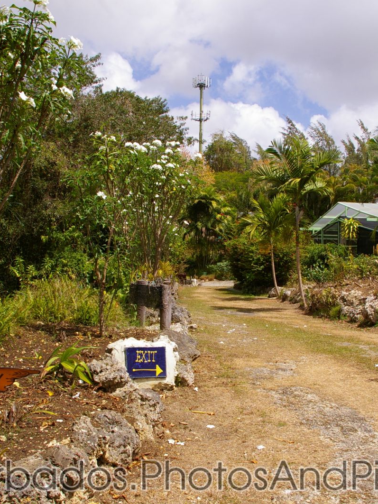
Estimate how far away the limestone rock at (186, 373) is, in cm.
593.4
